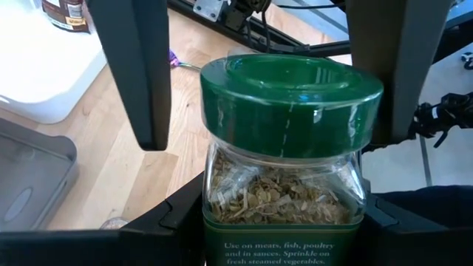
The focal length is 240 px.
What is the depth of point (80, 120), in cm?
33.7
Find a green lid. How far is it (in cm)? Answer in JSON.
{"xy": [290, 104], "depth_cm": 4.5}
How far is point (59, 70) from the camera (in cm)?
34.8
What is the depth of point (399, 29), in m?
0.057
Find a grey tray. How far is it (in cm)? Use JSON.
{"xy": [38, 155], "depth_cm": 30.0}
